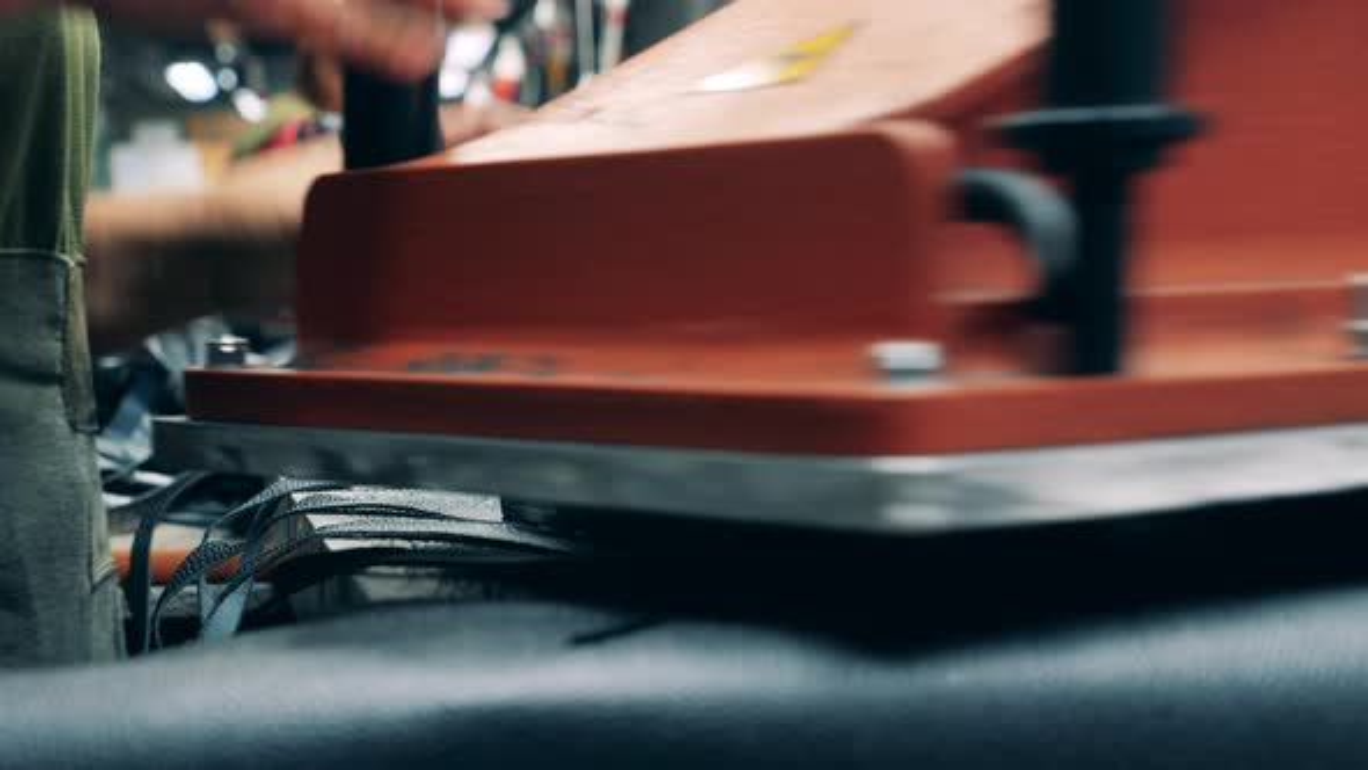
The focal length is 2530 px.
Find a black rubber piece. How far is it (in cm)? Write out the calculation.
Location: (1030, 228)
Endpoints: (986, 170), (1072, 307)
Apparent span = √((1072 − 986)² + (307 − 170)²) = 162 px
Actual span ≈ 5.0 cm
Distance from the camera = focal length × actual span ÷ apparent span = 2530 × 5.0 ÷ 162 = 78.1 cm
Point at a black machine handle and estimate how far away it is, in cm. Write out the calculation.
Location: (388, 119)
Endpoints: (344, 124), (437, 114)
Apparent span = √((437 − 344)² + (124 − 114)²) = 94 px
Actual span ≈ 3.8 cm
Distance from the camera = focal length × actual span ÷ apparent span = 2530 × 3.8 ÷ 94 = 102.3 cm
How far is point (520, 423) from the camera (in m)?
0.844
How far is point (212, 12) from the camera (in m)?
0.813
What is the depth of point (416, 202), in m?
0.932
